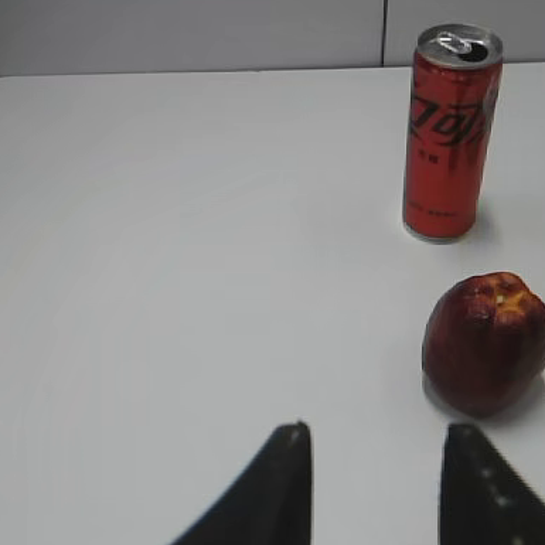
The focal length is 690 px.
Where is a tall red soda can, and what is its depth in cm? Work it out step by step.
Position in the image: (449, 132)
Edge pixels: (432, 239), (463, 25)
Span in the image = √((463 - 432)² + (239 - 25)²) = 216 px
True span ≈ 13.9 cm
Depth = focal length × true span / span in the image = 690 × 13.9 / 216 = 44.4 cm
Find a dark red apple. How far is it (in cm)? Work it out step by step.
Position in the image: (487, 344)
Edge pixels: (436, 391), (535, 293)
Span in the image = √((535 - 436)² + (391 - 293)²) = 139 px
True span ≈ 7.3 cm
Depth = focal length × true span / span in the image = 690 × 7.3 / 139 = 36.2 cm
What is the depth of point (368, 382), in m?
0.400
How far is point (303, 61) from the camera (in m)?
0.660
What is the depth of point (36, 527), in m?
0.349
